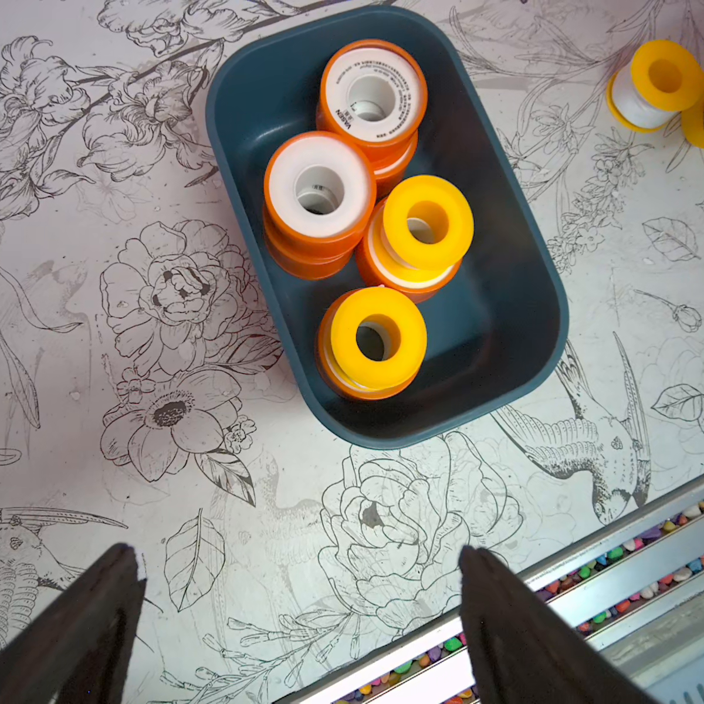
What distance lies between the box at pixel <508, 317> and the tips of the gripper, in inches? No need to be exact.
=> 9 inches, roughly.
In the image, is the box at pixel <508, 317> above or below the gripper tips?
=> In the image, the box at pixel <508, 317> is above the gripper tips.
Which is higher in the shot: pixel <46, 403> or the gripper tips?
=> In the shot, pixel <46, 403> appears higher than the gripper tips.
